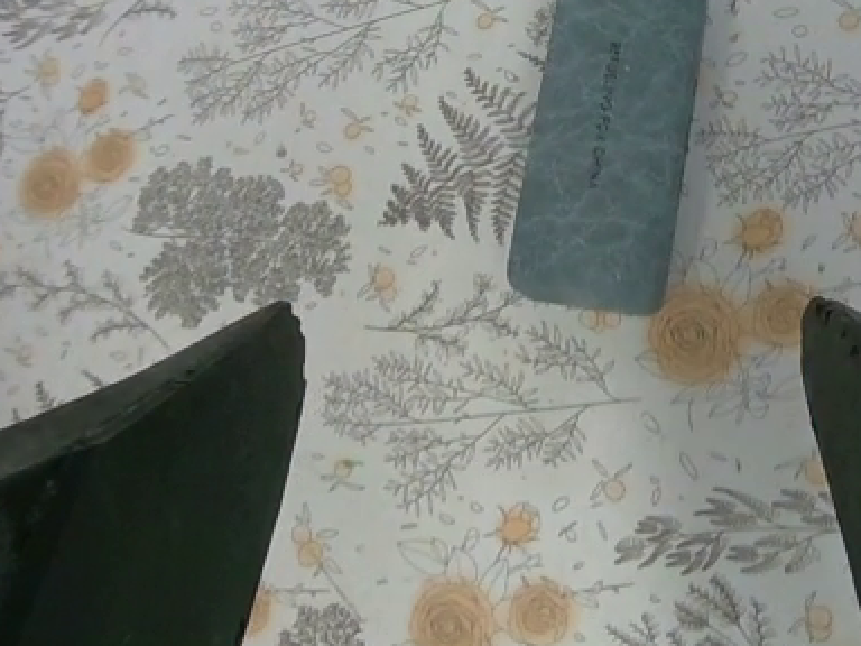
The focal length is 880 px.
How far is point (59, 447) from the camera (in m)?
0.085
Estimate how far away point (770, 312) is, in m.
0.392
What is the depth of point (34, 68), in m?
0.508
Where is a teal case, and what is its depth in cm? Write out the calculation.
Location: (590, 243)
Endpoints: (534, 118), (687, 141)
Size in pixels = sqrt((687 - 534)^2 + (141 - 118)^2) = 155 px
Physical size: about 6.8 cm
Distance = focal length * physical size / size in pixels = 880 * 6.8 / 155 = 38.6 cm
